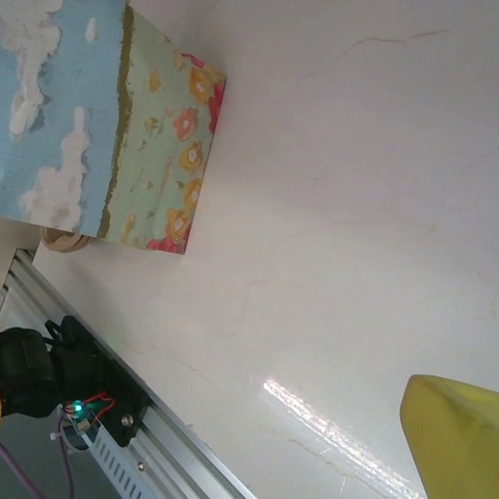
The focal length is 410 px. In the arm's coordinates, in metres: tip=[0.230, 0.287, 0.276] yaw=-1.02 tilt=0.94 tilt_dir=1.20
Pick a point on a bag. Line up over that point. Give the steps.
Bag: at (68, 120)
Going straight down, the gripper lands at: (430, 362)
Error right in the picture ≈ -0.190 m
Error up in the picture ≈ 0.176 m
Picture right, in the arm's axes = (cos(yaw), sin(yaw)) = (cos(-1.02), sin(-1.02)) = (0.523, -0.852)
Picture up, in the arm's axes = (-sin(yaw), cos(yaw)) = (0.852, 0.523)
Move = error right × picture right + error up × picture up = -0.190 × (0.523, -0.852) + 0.176 × (0.852, 0.523) = (0.051, 0.254) m
Target = tip + move = (0.230, 0.287) + (0.051, 0.254) = (0.281, 0.541) m
Distance to move = √(0.051² + 0.254²) = 0.259 m
Lined up before the move (within 0.02 m)? 0.259 ≥ 0.02, so no
